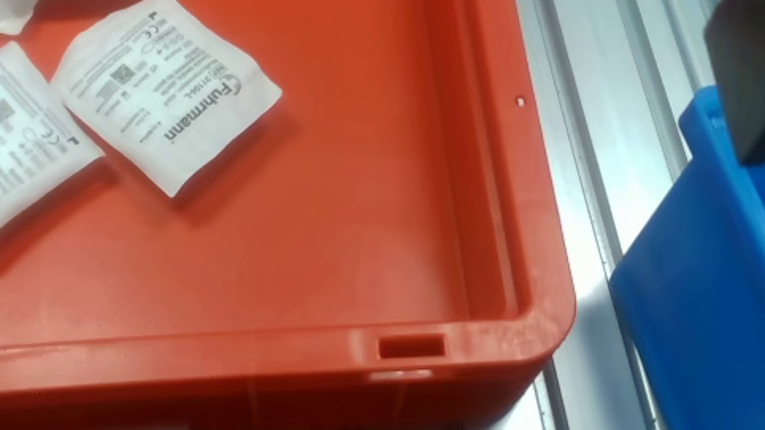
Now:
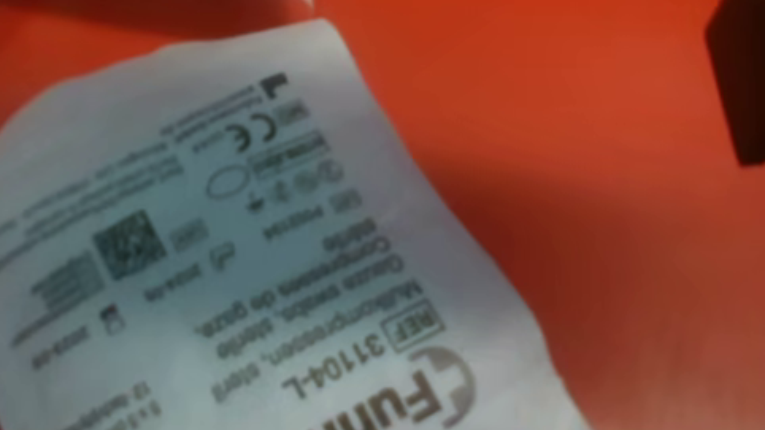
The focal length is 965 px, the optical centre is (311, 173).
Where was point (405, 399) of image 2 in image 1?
[221, 90]
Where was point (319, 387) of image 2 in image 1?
[195, 94]
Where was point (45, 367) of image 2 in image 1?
[109, 115]
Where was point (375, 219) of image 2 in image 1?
[198, 46]
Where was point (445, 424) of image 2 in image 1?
[234, 94]
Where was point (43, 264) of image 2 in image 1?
[96, 87]
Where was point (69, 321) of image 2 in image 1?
[112, 100]
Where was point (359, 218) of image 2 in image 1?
[193, 47]
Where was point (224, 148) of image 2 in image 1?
[143, 38]
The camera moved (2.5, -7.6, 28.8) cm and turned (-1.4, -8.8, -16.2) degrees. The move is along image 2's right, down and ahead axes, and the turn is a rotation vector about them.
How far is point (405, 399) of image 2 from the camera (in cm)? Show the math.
In image 1: (221, 90)
Lens distortion: small
Corrected for the turn = (221, 90) rotated by (1.4, 8.8, 16.2) degrees = (398, 66)
Parallax in y = 66 - 399 = -333 px
Pixels from centre = 66 - 173 = -107 px
Depth = (focal length · move down - pixels from centre · move ahead) / parallax = (965 · (-7.6) - (-107) · 28.8) / (-333) = (-7334 - (-3081.6)) / (-333) = -4252.4 / (-333) = 12.8 cm
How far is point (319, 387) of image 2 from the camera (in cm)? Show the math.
In image 1: (195, 94)
Lens distortion: small
Corrected for the turn = (195, 94) rotated by (1.4, 8.8, 16.2) degrees = (372, 63)
Parallax in y = 63 - 387 = -324 px
Pixels from centre = 63 - 173 = -110 px
Depth = (focal length · move down - pixels from centre · move ahead) / parallax = (965 · (-7.6) - (-110) · 28.8) / (-324) = (-7334 - (-3168)) / (-324) = -4166 / (-324) = 12.9 cm
